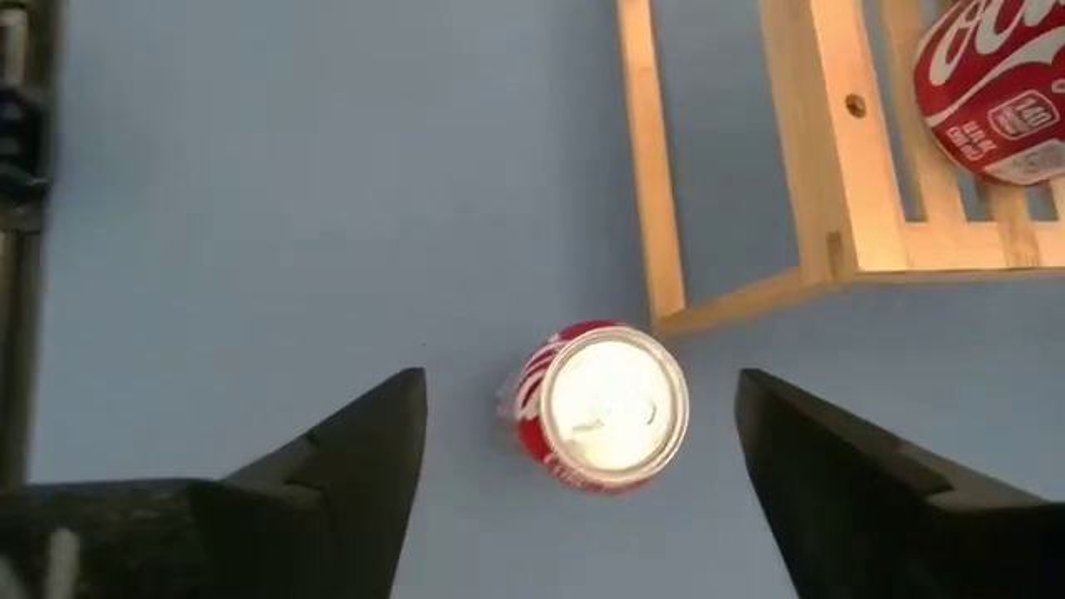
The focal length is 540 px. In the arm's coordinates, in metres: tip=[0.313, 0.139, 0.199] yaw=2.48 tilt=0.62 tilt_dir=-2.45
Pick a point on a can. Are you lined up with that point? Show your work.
Can: at (603, 405)
Where the gripper would land, going straight down: (548, 407)
Error right in the picture ≈ 0.016 m
Error up in the picture ≈ 0.001 m
Picture right, in the arm's axes = (cos(yaw), sin(yaw)) = (cos(2.48), sin(2.48)) = (-0.789, 0.614)
Picture up, in the arm's axes = (-sin(yaw), cos(yaw)) = (-0.614, -0.789)
Move = error right × picture right + error up × picture up = 0.016 × (-0.789, 0.614) + 0.001 × (-0.614, -0.789) = (-0.013, 0.009) m
Goal = tip + move = (0.313, 0.139) + (-0.013, 0.009) = (0.300, 0.148) m
Length of the move = √((-0.013)² + 0.009²) = 0.016 m
Lined up (within 0.02 m)? 0.016 < 0.02, so yes
